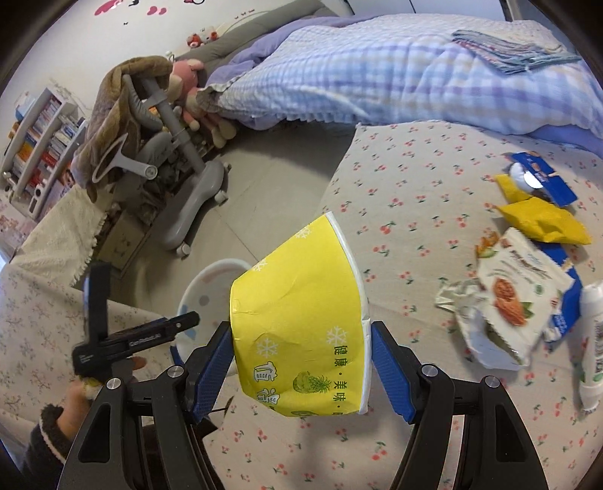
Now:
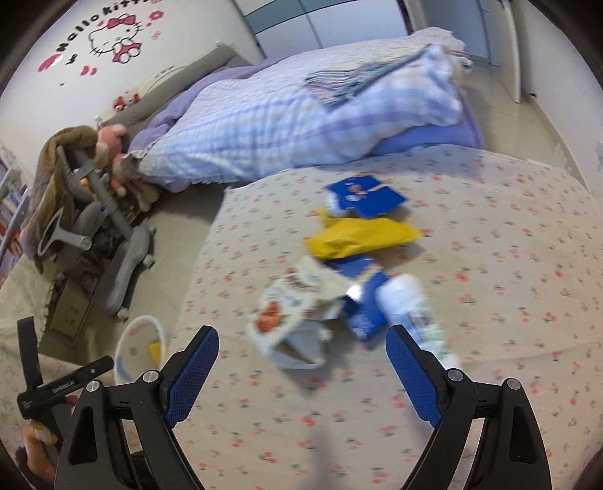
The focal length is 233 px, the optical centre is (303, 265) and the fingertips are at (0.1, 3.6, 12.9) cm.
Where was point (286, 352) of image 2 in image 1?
[509, 349]
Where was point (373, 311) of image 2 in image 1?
[569, 311]
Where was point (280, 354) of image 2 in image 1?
[501, 350]
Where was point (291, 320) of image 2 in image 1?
[537, 311]
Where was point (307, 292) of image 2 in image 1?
[545, 277]
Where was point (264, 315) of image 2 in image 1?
[500, 298]
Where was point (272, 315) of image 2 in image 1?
[510, 299]
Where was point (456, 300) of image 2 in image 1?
out of view
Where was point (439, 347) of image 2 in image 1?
out of view
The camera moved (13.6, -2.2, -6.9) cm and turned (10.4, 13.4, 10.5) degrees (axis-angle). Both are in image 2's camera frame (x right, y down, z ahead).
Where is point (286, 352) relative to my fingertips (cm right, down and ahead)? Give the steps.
Match in image 1: (509, 349)
Lens distortion: too large to triangulate
Depth ≈ 19.4 cm
Right of the camera ≈ -1.4 cm
Down from the camera ≈ 7.6 cm
From the fingertips = (right, down, depth) − fingertips = (-1.4, 7.6, 19.4) − (0.1, 3.6, 12.9) = (-1.5, 4.0, 6.5) cm
Between the fingers? no
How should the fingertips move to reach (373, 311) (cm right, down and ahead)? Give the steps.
Match in image 1: (569, 311)
Lens distortion: too large to triangulate
Depth ≈ 20.2 cm
Right of the camera ≈ 6.3 cm
Down from the camera ≈ 4.1 cm
From the fingertips = (right, down, depth) − fingertips = (6.3, 4.1, 20.2) − (0.1, 3.6, 12.9) = (6.2, 0.5, 7.3) cm
Between the fingers? no
